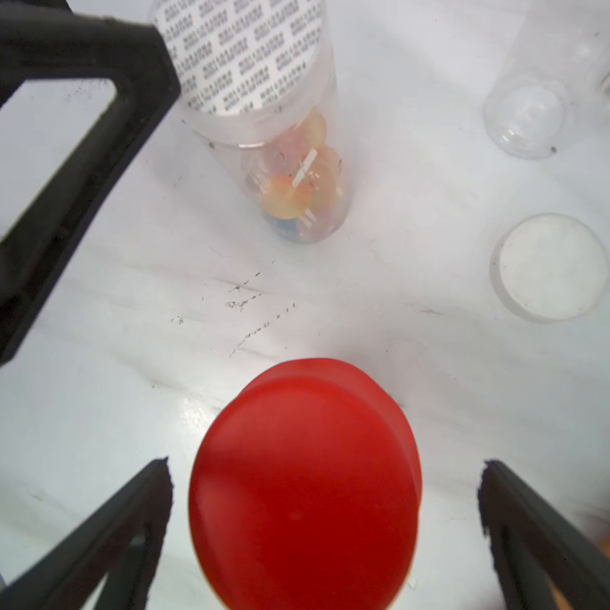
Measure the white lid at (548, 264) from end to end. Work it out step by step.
Actual size ≈ 5.5 cm
Endpoints: (537, 214), (561, 320)
Apparent size = sqrt((561 - 537)^2 + (320 - 214)^2) = 109 px
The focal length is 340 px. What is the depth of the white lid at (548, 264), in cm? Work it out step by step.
Distance = focal length * actual size / apparent size = 340 * 5.5 / 109 = 17.2 cm
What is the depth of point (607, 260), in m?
0.189
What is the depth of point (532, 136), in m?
0.205
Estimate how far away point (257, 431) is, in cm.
9.5
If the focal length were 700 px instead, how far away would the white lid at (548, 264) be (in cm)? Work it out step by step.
Distance = focal length * actual size / apparent size = 700 * 5.5 / 109 = 35.3 cm
